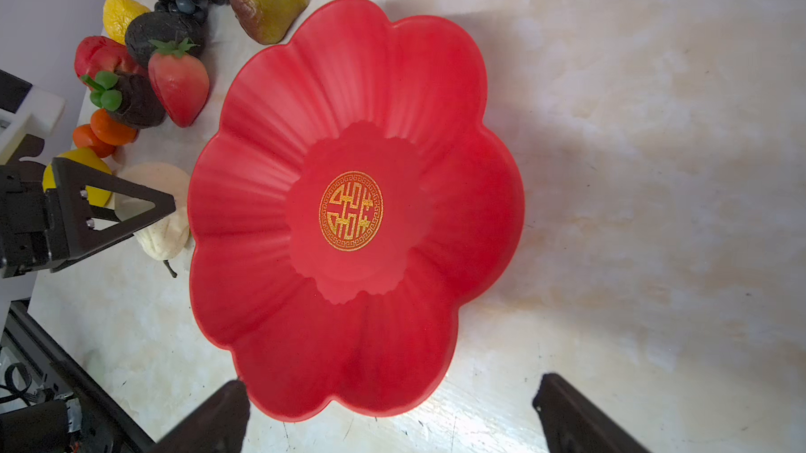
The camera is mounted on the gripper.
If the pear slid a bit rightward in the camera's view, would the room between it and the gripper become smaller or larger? smaller
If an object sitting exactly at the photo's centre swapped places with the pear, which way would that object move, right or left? left
